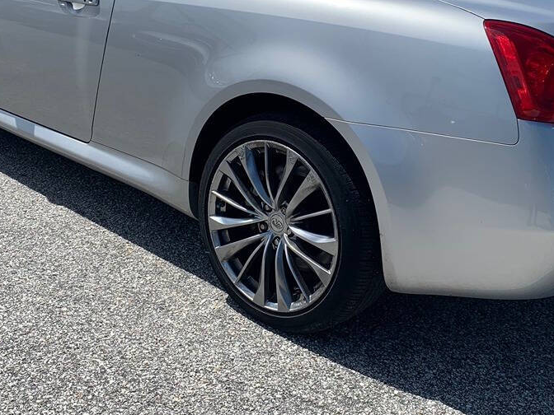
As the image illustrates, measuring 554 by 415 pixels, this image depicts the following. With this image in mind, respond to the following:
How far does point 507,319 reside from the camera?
319cm

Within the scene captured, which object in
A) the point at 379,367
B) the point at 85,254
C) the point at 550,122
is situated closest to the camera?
the point at 550,122

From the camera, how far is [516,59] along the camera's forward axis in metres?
2.25

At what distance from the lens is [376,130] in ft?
7.95

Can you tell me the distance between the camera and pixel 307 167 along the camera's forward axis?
264 cm

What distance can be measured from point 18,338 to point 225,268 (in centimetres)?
75

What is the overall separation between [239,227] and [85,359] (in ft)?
2.29

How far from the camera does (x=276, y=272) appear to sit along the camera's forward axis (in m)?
2.82

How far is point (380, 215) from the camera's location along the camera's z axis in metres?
2.49

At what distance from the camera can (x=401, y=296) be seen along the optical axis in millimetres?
3301

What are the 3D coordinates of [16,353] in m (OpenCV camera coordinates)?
(-0.82, 0.46, 2.60)

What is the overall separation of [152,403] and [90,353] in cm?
34

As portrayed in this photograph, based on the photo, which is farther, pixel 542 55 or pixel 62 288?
pixel 62 288

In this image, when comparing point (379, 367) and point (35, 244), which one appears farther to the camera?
point (35, 244)

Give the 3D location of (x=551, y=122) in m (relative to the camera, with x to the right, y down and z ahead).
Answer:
(0.76, -0.24, 2.23)

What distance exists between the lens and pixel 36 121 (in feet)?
12.1

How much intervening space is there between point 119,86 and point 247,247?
845 millimetres

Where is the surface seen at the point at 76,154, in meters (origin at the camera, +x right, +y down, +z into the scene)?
(-0.87, -0.23, 3.49)

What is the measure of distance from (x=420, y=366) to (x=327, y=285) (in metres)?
0.44

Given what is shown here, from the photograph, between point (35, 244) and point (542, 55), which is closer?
point (542, 55)

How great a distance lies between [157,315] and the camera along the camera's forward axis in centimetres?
292

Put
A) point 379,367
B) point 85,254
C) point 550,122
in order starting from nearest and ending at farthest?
1. point 550,122
2. point 379,367
3. point 85,254

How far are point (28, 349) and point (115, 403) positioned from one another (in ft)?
1.34
